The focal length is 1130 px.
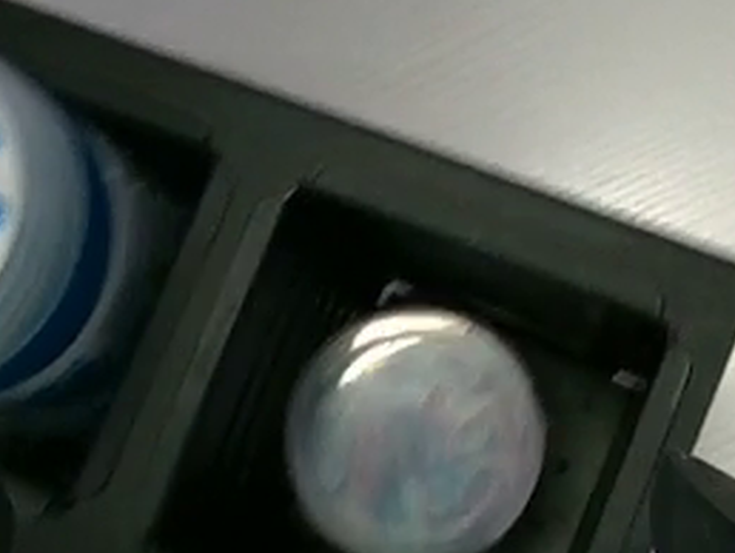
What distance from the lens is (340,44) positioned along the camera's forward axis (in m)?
0.361

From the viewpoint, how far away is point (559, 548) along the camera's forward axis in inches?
12.00

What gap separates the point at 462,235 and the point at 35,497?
0.313 feet

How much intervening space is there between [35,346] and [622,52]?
0.213 m

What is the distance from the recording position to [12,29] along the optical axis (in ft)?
0.767

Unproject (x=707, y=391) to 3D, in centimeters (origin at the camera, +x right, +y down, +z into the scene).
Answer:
(5.9, 2.0, 19.4)

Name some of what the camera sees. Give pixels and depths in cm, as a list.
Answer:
- small grey cup (414,437): 20.4 cm

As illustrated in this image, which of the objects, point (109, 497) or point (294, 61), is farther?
point (294, 61)

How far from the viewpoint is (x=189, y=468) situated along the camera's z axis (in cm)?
21.4

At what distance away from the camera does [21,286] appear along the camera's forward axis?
0.621 feet

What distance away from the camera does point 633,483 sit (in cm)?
19.2

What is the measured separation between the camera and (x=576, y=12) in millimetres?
350

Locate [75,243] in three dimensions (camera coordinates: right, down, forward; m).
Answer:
(-0.052, -0.006, 0.200)

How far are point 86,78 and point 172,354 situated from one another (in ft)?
0.194

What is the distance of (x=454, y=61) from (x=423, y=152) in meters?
0.148

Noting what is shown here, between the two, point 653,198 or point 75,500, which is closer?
point 75,500

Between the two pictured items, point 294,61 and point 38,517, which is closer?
point 38,517

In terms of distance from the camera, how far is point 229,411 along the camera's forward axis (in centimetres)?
22.4
